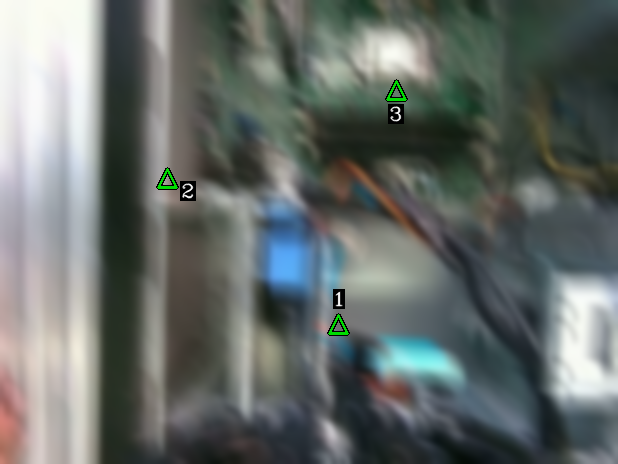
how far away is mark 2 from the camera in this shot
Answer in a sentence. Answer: It's about 0.232 metres away.
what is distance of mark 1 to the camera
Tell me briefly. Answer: Looks like 0.347 metres.
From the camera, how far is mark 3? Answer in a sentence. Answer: The depth is 0.323 metres.
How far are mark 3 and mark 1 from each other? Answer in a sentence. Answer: They're about 0.210 metres apart.
